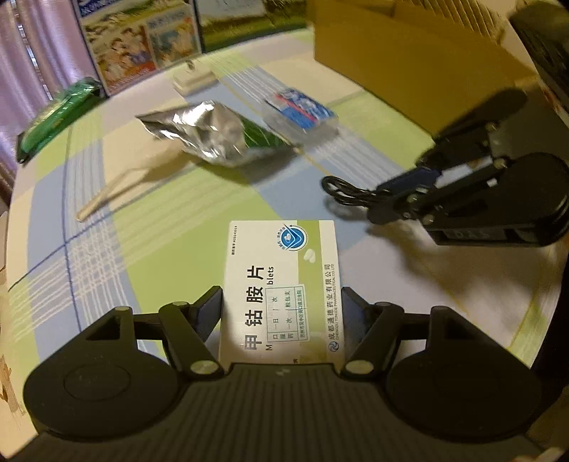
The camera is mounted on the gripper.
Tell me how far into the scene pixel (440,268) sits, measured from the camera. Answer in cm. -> around 20.2 cm
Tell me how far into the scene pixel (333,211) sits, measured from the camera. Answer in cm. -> around 23.8 cm
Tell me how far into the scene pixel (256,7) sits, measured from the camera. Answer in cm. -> around 42.6 cm
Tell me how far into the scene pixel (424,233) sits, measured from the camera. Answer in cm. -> around 22.1 cm
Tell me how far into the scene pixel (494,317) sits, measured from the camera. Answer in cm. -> around 17.2 cm
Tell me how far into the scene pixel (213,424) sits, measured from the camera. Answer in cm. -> around 4.1 cm
